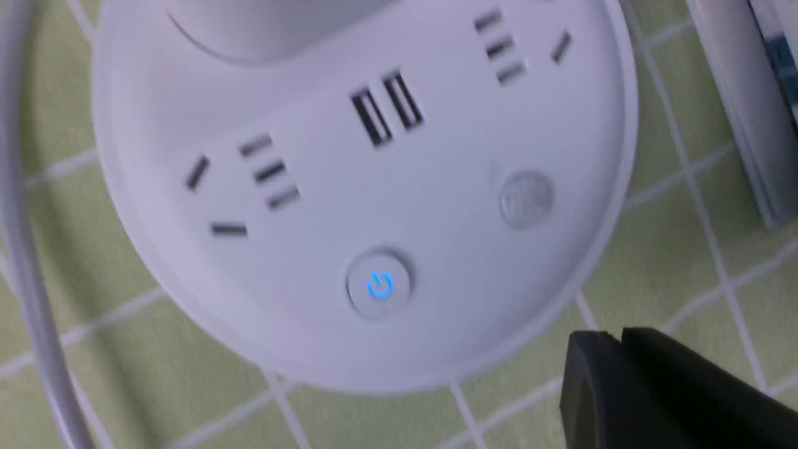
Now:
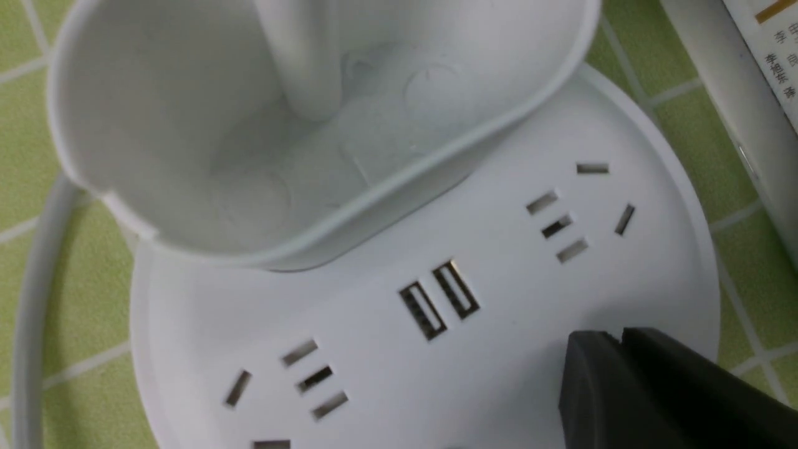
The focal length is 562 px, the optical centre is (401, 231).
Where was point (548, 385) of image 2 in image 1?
[479, 191]
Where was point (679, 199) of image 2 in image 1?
[613, 32]
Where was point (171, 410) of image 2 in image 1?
[139, 191]
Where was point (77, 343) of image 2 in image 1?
[50, 144]
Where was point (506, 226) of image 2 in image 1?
[452, 43]
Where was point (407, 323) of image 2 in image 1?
[356, 128]
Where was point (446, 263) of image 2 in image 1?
[396, 74]
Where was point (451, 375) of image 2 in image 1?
[393, 177]
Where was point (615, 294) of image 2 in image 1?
[546, 115]
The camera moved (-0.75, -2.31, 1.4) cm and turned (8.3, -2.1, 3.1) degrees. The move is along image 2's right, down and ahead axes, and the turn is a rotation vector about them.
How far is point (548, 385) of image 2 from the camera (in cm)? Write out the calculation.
Match in image 1: (479, 191)
Lens distortion: small
Without the rotation = (479, 191) rotated by (-8.3, 2.1, -3.1) degrees = (500, 268)
Disparity in y = 268 - 385 = -117 px
Pixels from centre = 268 - 231 = 37 px
Depth = (focal length × move down - pixels from centre × move ahead) / disparity = (562 × (-2.31) - 37 × 1.4) / (-117) = (-1298.22 - 51.8) / (-117) = -1350.02 / (-117) = 11.5 cm
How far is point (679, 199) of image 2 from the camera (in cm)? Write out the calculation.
Match in image 1: (613, 32)
Lens distortion: small
Without the rotation = (613, 32) rotated by (-8.3, 2.1, -3.1) degrees = (619, 106)
Disparity in y = 106 - 199 = -93 px
Pixels from centre = 106 - 231 = -125 px
Depth = (focal length × move down - pixels from centre × move ahead) / disparity = (562 × (-2.31) - (-125) × 1.4) / (-93) = (-1298.22 - (-175)) / (-93) = -1123.22 / (-93) = 12.1 cm
